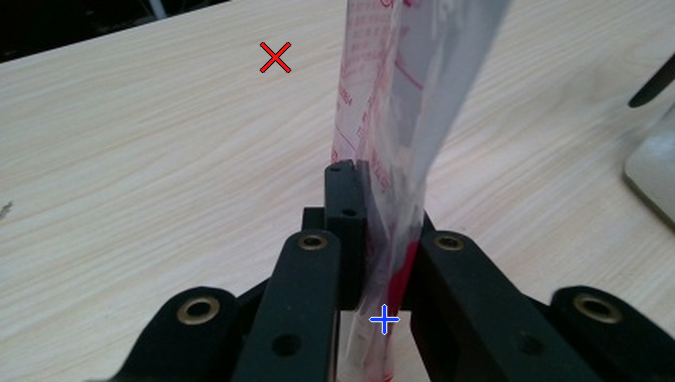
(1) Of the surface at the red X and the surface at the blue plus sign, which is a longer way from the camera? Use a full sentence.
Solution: Of the surface at the red X and the surface at the blue plus sign, the camera is farther from the surface at the red X.
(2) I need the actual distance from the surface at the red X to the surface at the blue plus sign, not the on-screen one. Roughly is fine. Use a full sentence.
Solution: The surface at the blue plus sign lies at a distance from the surface at the red X of about 295 millimeters.
